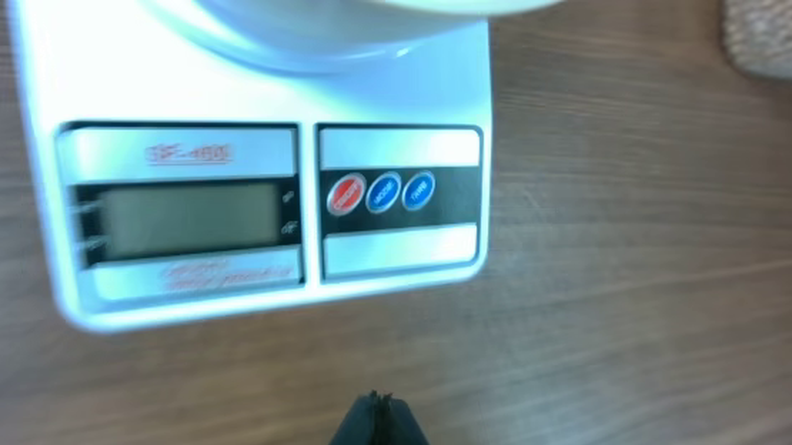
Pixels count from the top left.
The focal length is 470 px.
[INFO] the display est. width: 0.8 inches
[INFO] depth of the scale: 5.9 inches
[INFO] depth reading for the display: 5.6 inches
